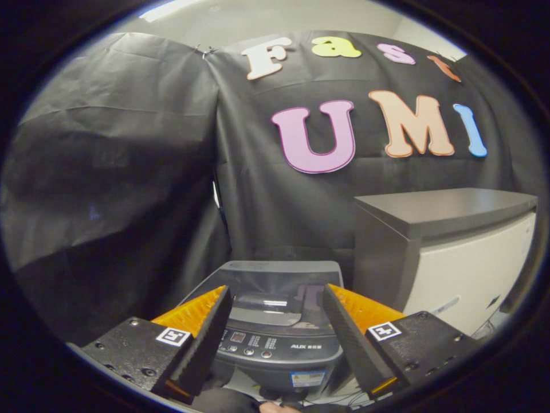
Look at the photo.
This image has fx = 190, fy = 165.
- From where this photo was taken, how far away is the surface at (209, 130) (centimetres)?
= 47.3
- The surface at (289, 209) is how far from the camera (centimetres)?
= 46.3
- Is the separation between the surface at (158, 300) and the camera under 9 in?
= No
